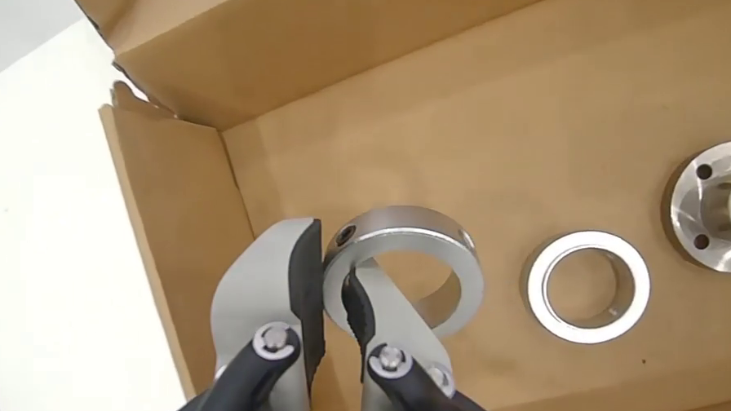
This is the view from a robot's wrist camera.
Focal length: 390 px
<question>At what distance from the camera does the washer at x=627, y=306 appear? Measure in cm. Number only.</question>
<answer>16</answer>
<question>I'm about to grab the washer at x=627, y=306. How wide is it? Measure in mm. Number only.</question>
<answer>50</answer>
